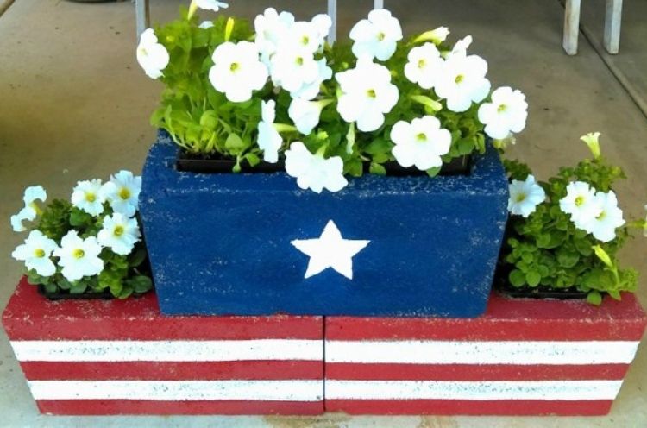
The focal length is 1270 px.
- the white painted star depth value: 1.42 m
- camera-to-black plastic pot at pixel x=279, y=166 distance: 1.42 m
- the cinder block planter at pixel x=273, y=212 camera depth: 1.40 m
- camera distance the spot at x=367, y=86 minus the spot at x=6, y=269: -0.55 m
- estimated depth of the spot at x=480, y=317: 1.49 m
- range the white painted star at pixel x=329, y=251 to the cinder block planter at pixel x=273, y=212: 0.08 m
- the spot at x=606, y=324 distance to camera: 1.48 m
